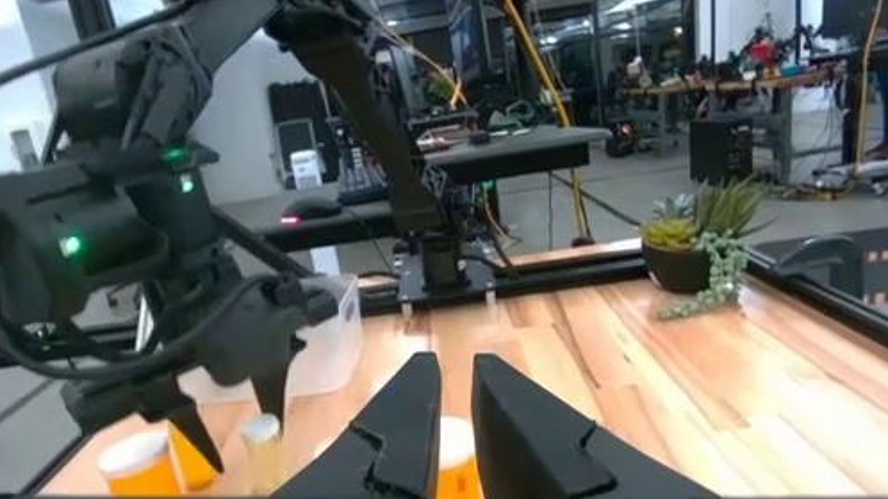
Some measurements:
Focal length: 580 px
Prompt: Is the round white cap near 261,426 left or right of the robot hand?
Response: Left

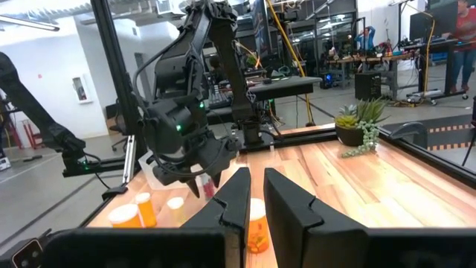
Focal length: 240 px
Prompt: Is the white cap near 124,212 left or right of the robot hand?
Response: Left

